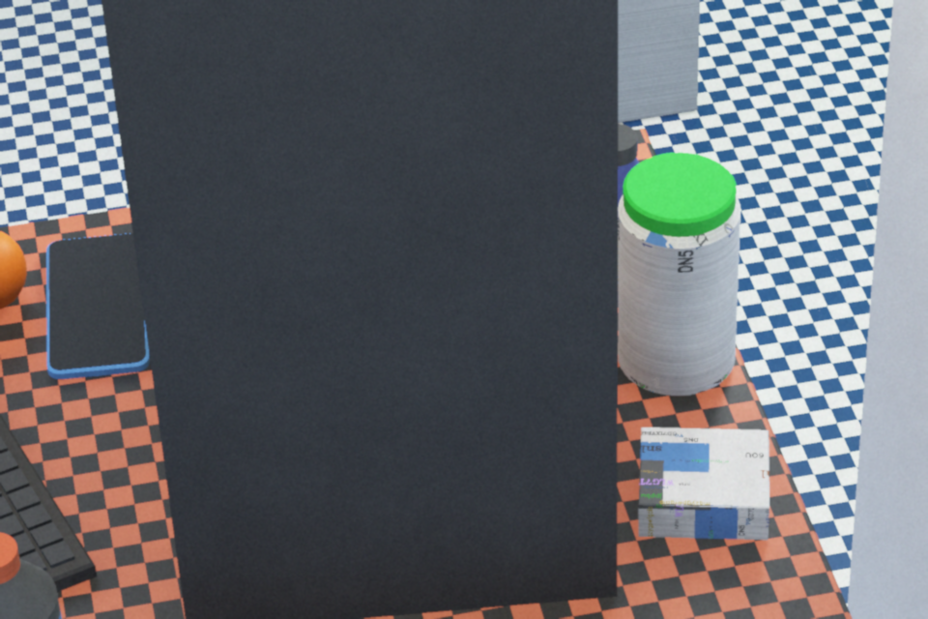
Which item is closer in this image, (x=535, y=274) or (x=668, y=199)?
(x=535, y=274)

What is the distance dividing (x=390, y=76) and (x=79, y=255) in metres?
0.585

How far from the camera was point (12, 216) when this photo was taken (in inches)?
132.59

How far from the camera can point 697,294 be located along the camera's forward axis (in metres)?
1.914

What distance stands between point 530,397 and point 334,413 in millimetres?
114

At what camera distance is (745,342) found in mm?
3164

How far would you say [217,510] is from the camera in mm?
1764

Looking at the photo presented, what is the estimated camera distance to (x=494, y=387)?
67.66 inches

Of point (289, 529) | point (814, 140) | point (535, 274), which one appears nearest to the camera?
point (535, 274)

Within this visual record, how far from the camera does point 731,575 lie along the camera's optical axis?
185.2 centimetres

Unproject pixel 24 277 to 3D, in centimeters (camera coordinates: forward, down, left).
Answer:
(205.5, -2.2, 30.4)

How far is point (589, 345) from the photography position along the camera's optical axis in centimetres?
170.4

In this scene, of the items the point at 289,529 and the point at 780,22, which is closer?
the point at 289,529

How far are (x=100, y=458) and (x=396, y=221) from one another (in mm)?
405

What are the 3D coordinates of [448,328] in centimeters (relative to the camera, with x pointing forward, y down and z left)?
(168.6, 1.1, 0.9)

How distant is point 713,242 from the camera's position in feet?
6.205

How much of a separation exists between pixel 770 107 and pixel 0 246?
160.0 centimetres
